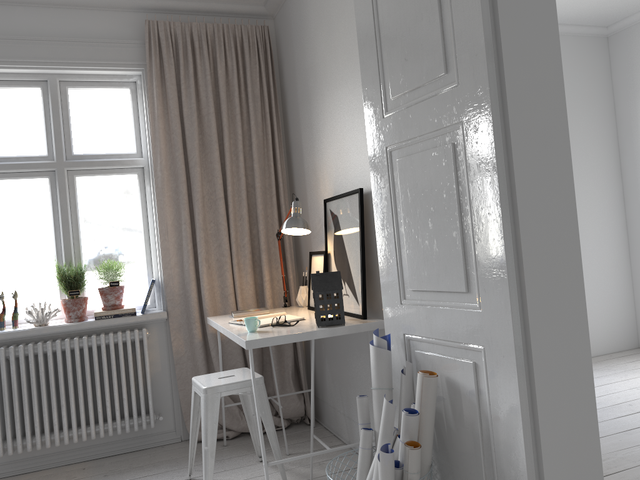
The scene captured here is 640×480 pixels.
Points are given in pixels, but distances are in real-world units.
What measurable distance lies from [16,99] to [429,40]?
2.69 meters

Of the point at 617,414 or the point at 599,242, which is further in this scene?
the point at 599,242

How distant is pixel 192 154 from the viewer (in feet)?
11.3

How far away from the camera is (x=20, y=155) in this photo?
3374 millimetres

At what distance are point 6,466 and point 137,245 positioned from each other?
1.46 metres

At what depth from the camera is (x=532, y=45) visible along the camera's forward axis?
67.3 inches

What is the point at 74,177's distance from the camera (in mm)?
3448

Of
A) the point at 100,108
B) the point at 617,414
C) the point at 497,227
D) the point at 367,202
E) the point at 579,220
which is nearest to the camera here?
the point at 497,227

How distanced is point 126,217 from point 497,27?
264 centimetres

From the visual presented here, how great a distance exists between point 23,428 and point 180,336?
1.00 metres

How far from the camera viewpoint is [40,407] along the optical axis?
10.6 feet

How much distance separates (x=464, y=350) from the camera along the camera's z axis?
72.5 inches

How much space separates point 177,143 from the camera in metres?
3.44

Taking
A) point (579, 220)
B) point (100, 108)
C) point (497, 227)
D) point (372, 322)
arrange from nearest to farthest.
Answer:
point (497, 227) < point (372, 322) < point (100, 108) < point (579, 220)

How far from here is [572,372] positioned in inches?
67.1

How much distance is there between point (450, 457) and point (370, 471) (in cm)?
28

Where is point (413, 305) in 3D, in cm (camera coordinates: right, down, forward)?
(35, 25, 206)

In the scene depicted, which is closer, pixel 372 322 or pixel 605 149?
pixel 372 322

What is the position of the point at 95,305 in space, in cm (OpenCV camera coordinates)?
(-141, 43, 348)

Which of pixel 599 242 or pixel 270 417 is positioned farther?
pixel 599 242

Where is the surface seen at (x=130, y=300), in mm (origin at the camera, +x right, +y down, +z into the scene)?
(-1214, 402, 3547)

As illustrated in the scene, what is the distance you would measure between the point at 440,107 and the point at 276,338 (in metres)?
1.14

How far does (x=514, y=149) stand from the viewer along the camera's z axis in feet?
5.48
